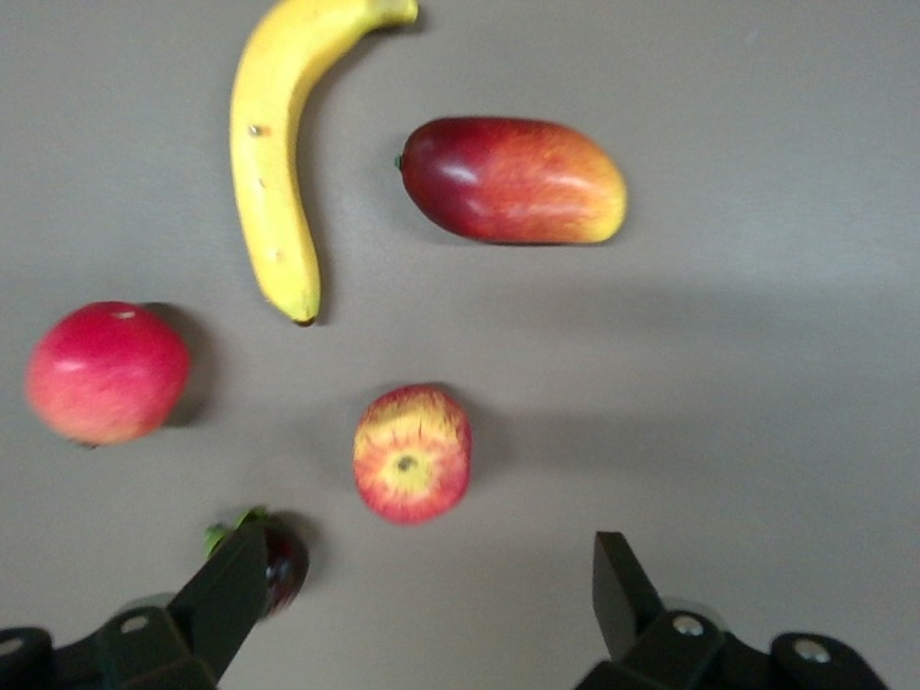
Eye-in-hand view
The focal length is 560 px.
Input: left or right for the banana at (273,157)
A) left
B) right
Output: A
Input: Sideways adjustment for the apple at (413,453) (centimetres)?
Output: 1.7 centimetres to the left
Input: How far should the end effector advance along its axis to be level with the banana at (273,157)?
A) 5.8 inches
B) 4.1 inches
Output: A
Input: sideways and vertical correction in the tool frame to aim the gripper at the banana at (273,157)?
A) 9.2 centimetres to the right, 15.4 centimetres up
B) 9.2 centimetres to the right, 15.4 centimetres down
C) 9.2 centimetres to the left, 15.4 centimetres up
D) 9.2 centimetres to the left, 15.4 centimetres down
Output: C
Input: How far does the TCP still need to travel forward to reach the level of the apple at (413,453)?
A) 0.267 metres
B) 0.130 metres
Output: B
